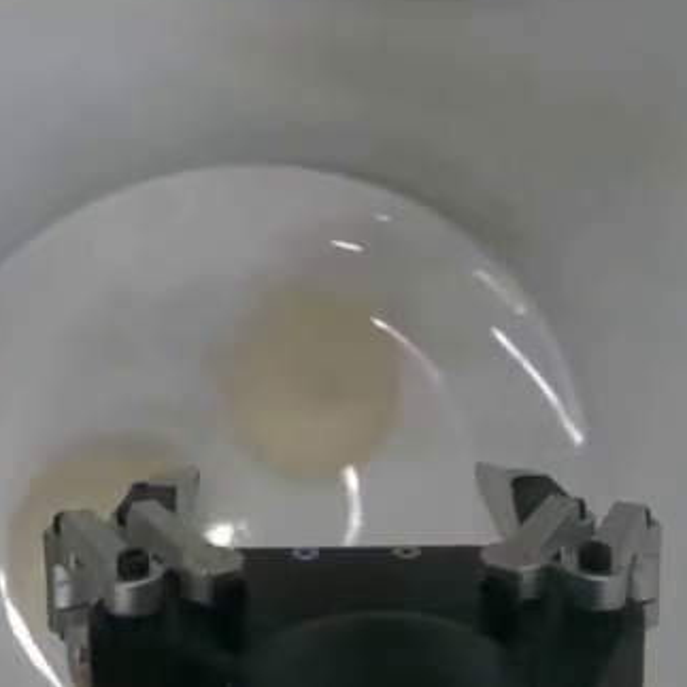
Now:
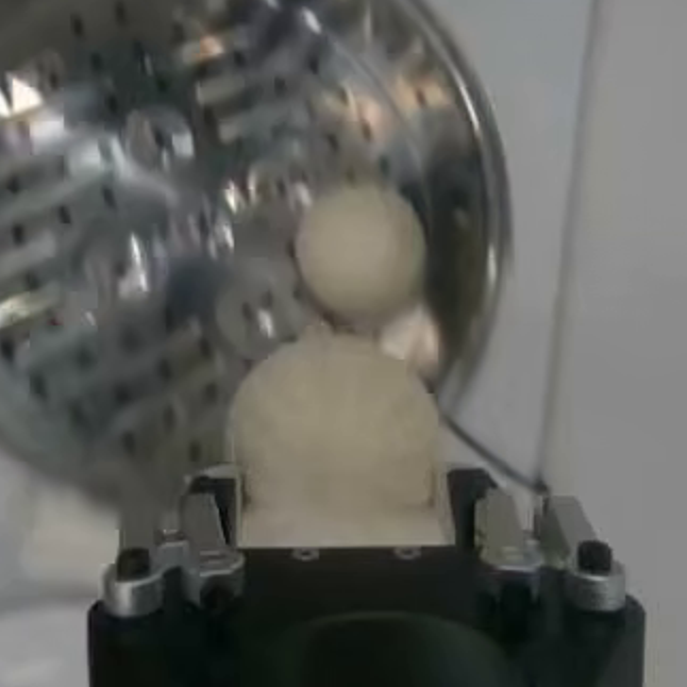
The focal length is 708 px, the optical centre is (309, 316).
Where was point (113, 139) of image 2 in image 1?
out of view
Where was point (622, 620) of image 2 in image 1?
on the gripper
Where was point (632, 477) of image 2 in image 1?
out of view
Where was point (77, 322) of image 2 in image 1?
out of view
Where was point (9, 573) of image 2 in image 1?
[179, 132]
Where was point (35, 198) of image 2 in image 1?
out of view
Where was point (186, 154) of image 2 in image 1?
out of view
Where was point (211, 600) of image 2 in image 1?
on the gripper
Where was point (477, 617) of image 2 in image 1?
on the gripper
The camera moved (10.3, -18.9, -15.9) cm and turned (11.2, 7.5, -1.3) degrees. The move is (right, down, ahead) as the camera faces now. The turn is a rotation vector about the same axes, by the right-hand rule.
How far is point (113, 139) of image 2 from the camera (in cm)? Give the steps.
Match in image 1: out of view, so can't triangulate
Estimated depth ≈ 37.0 cm
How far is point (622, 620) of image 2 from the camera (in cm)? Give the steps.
Match in image 1: it moves with the camera, so can't triangulate
Estimated depth ≈ 14.4 cm
